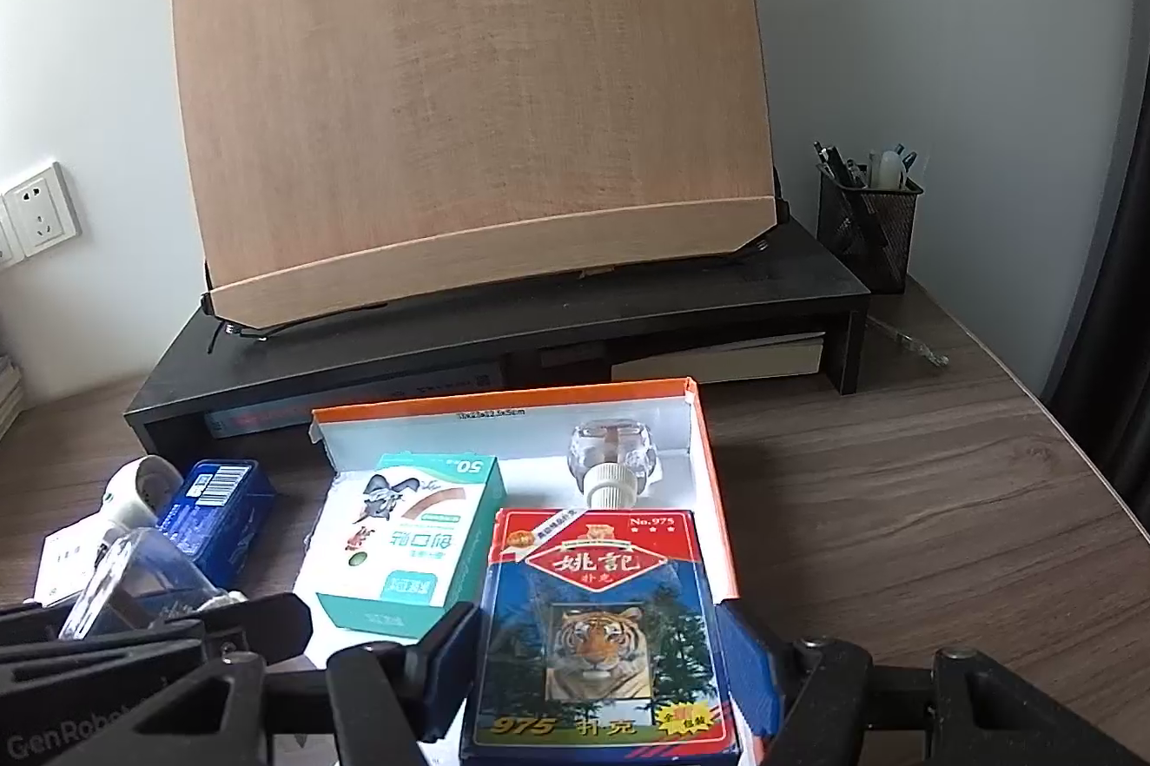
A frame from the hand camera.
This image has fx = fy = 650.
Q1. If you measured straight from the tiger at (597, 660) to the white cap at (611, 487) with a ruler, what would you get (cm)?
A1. About 20.4 centimeters.

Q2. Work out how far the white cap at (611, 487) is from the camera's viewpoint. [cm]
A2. It's 33.1 centimeters away.

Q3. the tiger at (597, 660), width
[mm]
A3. I'd put it at 21 millimeters.

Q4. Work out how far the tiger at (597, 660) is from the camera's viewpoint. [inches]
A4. Roughly 5.1 inches.

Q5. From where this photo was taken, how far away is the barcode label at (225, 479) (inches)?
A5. Maybe 14.2 inches.

